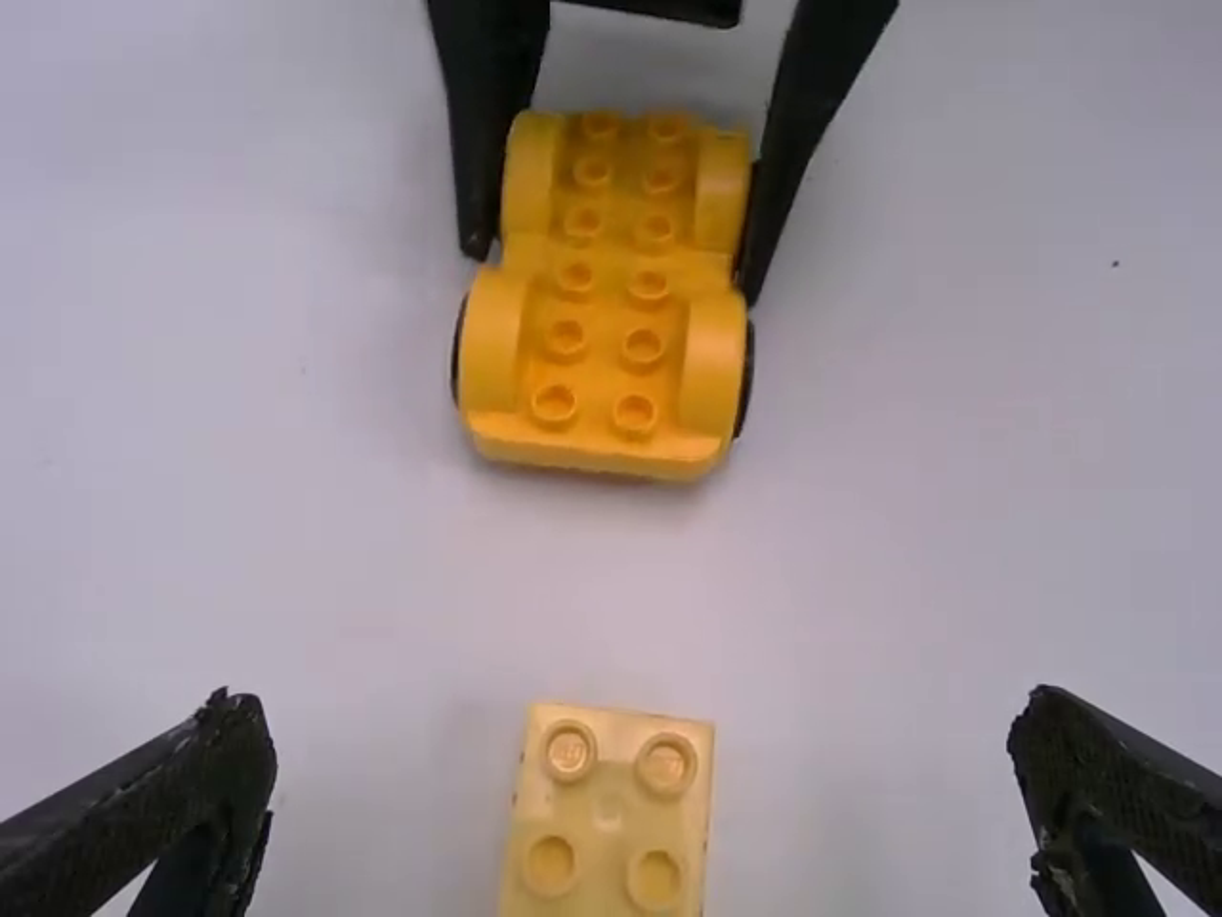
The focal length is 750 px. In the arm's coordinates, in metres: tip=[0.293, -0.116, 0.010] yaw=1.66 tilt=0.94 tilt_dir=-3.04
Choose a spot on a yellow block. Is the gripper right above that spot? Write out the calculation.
Yellow block: pixel (608, 839)
Where the gripper would land: (634, 760)
Gap right in the image ≈ -0.004 m
Gap up in the image ≈ -0.011 m
Image right, in the arm's axes = (cos(yaw), sin(yaw)) = (cos(1.66), sin(1.66)) = (-0.089, 0.996)
Image up, in the arm's axes = (-sin(yaw), cos(yaw)) = (-0.996, -0.089)
Move = gap right * image right + gap up * image up = -0.004 * (-0.089, 0.996) + (-0.011) * (-0.996, -0.089) = (0.011, -0.003) m
Goal = tip + move = (0.293, -0.116) + (0.011, -0.003) = (0.304, -0.119) m
Distance to move = sqrt(0.011^2 + (-0.003)^2) = 0.011 m
Lined up (within 0.02 m)? 0.011 < 0.02, so yes
